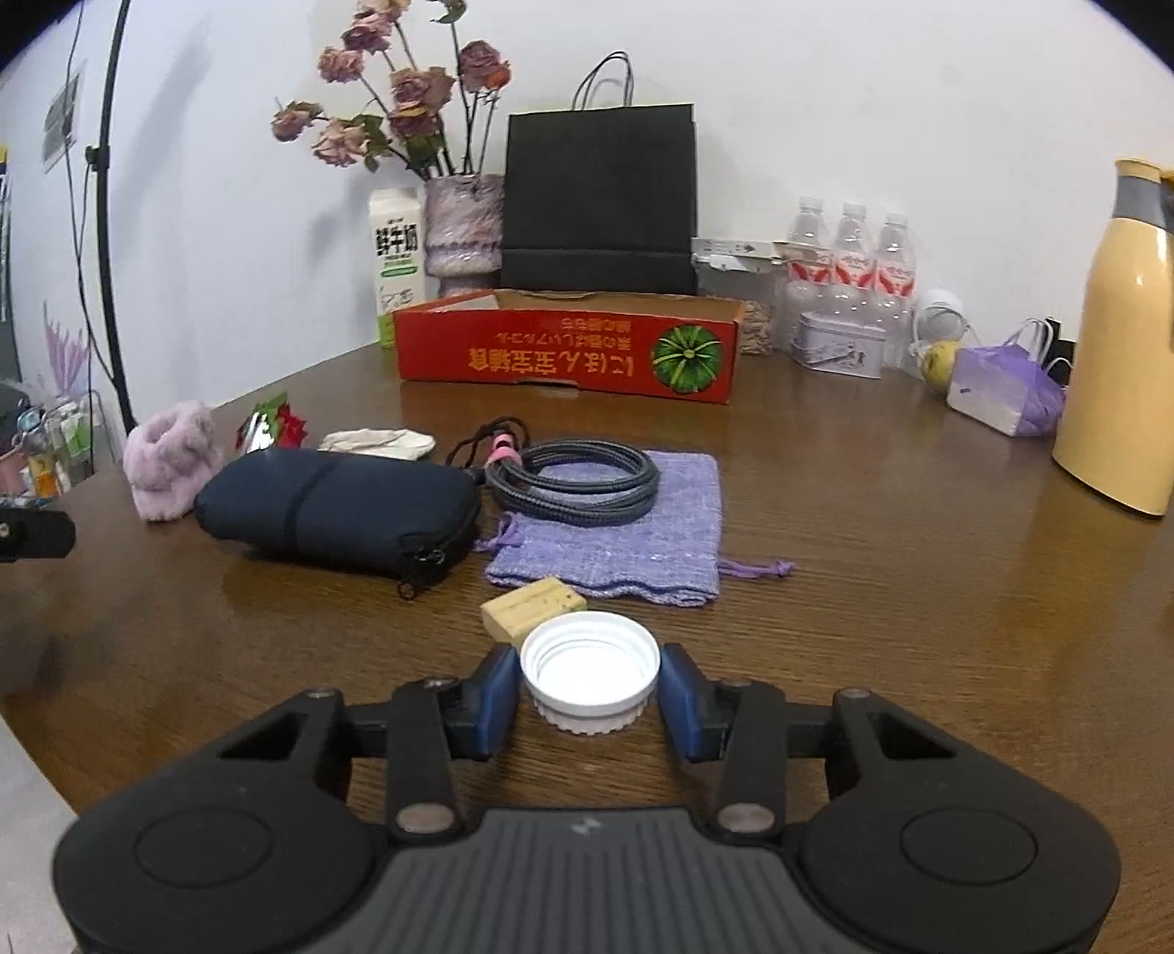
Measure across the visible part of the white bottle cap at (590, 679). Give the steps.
Physical size ≈ 3.4 cm
Edge pixels: (590, 611), (590, 734)
Size in the image = 734 - 611 = 123 px
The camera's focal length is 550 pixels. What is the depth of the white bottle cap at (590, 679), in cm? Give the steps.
Distance from the camera = focal length · physical size / size in the image = 550 · 3.4 / 123 = 15.2 cm
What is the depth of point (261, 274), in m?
0.89
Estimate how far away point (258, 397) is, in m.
0.51
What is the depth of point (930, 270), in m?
0.61
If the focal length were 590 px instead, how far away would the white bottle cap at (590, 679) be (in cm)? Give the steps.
Distance from the camera = focal length · physical size / size in the image = 590 · 3.4 / 123 = 16.3 cm
